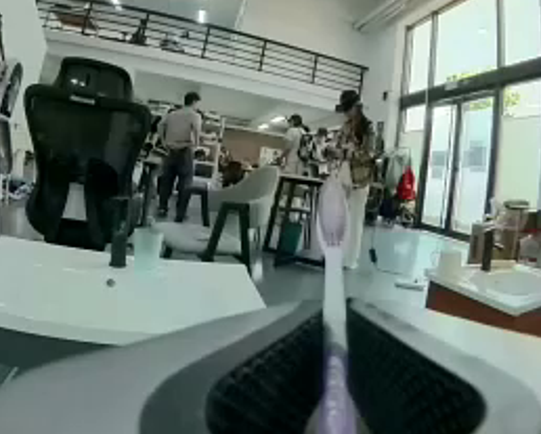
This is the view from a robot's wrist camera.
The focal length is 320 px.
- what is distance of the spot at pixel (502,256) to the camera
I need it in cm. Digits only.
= 288.2
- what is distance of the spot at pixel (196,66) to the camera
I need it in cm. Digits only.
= 570.0
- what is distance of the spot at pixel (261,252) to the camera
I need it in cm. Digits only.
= 291.9
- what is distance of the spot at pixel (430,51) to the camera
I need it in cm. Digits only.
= 496.7
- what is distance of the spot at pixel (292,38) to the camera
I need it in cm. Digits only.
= 621.1
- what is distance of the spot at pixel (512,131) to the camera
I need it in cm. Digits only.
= 352.2
